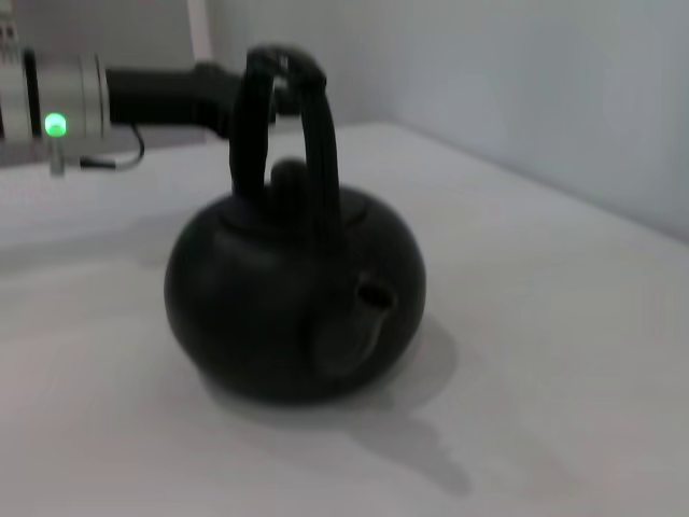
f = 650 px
Out of the spot at (216, 29) and the spot at (607, 221), closest to the camera is the spot at (607, 221).
The estimated distance from the pale wall seen at (539, 96) to the spot at (216, 29) is 35.3 in.
Between the spot at (383, 78) and the pale wall seen at (539, 96), the one that comes first in depth is the pale wall seen at (539, 96).
From the lens, the spot at (28, 368) is about 14.1 in away.
The spot at (637, 372) has a depth from the camera of 13.4 in.
The scene depth at the spot at (427, 155) is 27.4 in.
The distance between the lens and the spot at (15, 425) is 12.4 in.
distance from the spot at (427, 155) to the spot at (607, 221) is roughly 9.0 in
